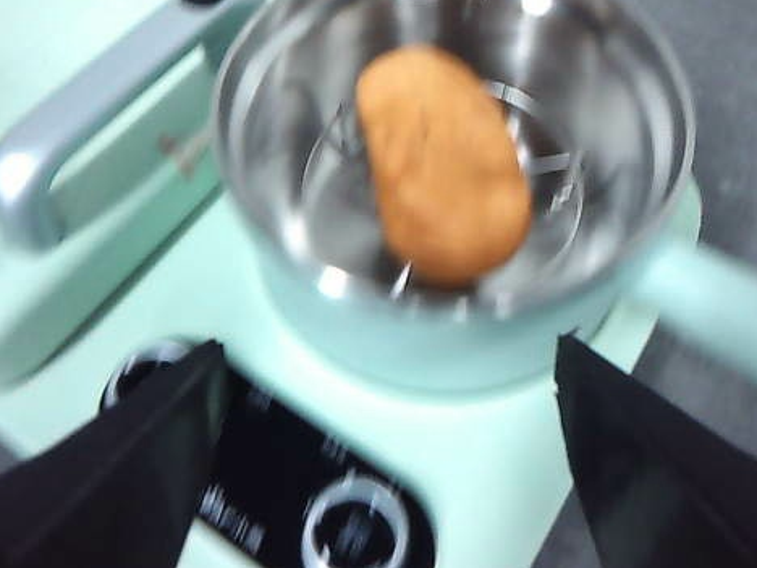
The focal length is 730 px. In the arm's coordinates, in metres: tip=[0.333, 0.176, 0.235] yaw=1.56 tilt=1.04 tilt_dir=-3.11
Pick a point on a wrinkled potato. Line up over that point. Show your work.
Wrinkled potato: at (452, 190)
Where the gripper would land: (418, 557)
Offset right in the picture ≈ 0.015 m
Offset up in the picture ≈ 0.087 m
Picture right, in the arm's axes = (cos(yaw), sin(yaw)) = (cos(1.56), sin(1.56)) = (0.011, 1.000)
Picture up, in the arm's axes = (-sin(yaw), cos(yaw)) = (-1.000, 0.011)
Move = offset right * picture right + offset up * picture up = 0.015 * (0.011, 1.000) + 0.087 * (-1.000, 0.011) = (-0.087, 0.016) m
Goal = tip + move = (0.333, 0.176) + (-0.087, 0.016) = (0.246, 0.192) m
Length of the move = sqrt((-0.087)^2 + 0.016^2) = 0.088 m
Lined up to begin with (within 0.02 m)? 0.088 >= 0.02, so no
